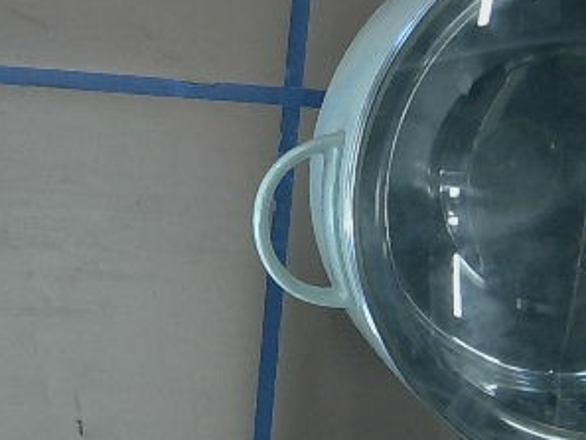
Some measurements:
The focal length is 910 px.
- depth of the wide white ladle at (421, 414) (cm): not in view
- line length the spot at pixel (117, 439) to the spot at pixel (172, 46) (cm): 22.2
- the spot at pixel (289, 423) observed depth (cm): 51.8
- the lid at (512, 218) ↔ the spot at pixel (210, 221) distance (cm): 15.7
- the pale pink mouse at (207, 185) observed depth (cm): not in view
